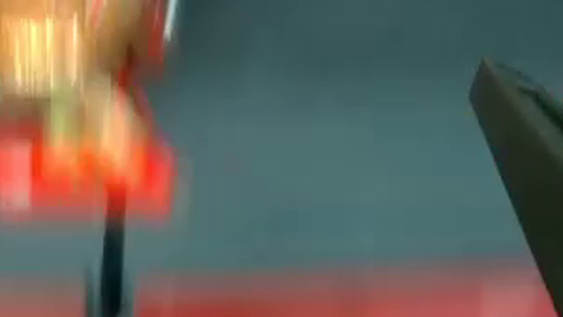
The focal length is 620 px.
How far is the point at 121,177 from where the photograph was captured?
0.268 meters

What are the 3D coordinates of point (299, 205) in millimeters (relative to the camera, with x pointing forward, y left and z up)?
(279, -7, -20)

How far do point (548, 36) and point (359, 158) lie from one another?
187mm

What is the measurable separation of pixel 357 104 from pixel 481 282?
0.118m

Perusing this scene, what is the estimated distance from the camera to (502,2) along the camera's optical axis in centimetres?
44.5

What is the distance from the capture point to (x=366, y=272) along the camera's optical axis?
0.838 feet

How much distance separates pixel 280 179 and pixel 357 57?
0.119m

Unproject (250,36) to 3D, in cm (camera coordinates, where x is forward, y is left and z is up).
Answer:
(38.2, 2.0, 7.6)

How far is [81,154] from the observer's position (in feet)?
0.861

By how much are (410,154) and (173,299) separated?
13.9 centimetres

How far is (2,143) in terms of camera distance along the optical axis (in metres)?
0.253

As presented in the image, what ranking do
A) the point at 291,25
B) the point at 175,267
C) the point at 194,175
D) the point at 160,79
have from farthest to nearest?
the point at 291,25, the point at 160,79, the point at 194,175, the point at 175,267

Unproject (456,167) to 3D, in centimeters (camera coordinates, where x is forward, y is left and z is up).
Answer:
(31.0, -8.1, -0.4)

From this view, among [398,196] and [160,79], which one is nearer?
[398,196]

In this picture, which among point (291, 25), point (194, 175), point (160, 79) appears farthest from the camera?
point (291, 25)

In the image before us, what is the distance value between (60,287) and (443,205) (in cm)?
16.7

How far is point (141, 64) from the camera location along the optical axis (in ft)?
1.145

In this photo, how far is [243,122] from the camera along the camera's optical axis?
319 millimetres

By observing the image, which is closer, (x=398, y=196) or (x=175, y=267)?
(x=175, y=267)

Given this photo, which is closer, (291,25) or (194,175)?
(194,175)

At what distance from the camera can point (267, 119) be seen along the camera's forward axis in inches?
12.74

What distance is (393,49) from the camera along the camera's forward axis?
0.387m

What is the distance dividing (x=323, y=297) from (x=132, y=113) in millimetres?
111
